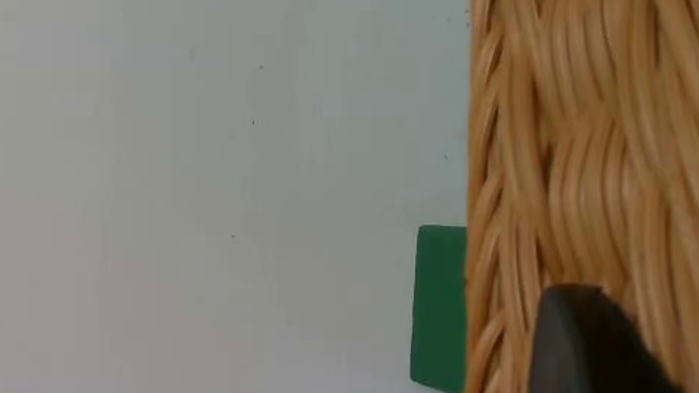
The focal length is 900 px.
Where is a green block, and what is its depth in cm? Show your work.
Position in the image: (436, 305)
Edge pixels: (438, 225), (438, 390)
Size in pixels = 390 − 225 = 165 px
Actual size ≈ 4.9 cm
Depth = focal length × actual size / size in pixels = 900 × 4.9 / 165 = 26.7 cm
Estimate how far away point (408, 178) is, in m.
0.309
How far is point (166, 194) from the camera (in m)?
0.265
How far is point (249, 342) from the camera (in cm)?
27.2
